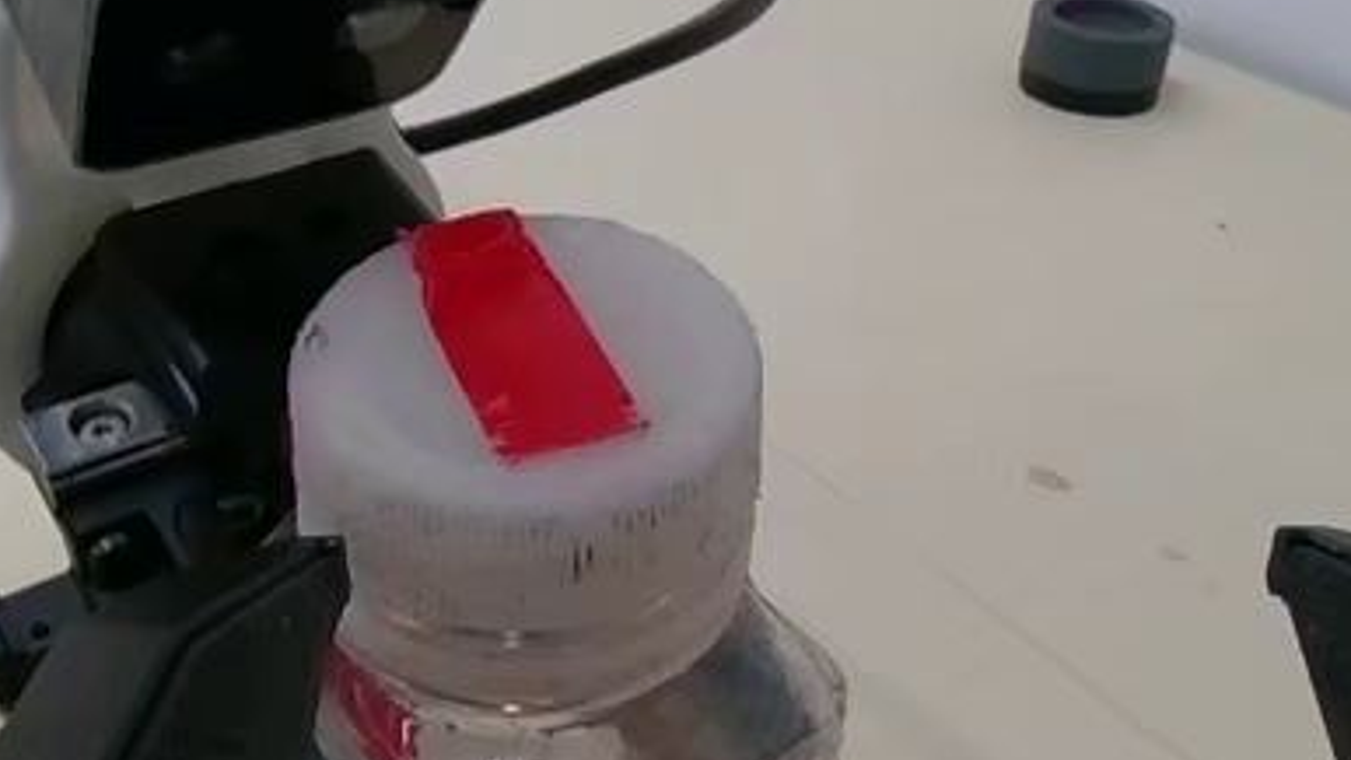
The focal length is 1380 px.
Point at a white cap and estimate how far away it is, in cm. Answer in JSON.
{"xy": [603, 551], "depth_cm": 11.1}
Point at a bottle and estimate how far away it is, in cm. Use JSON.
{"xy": [589, 730], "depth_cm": 12.3}
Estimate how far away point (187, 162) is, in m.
0.158
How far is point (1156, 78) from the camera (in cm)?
60.7
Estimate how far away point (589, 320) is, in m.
0.121
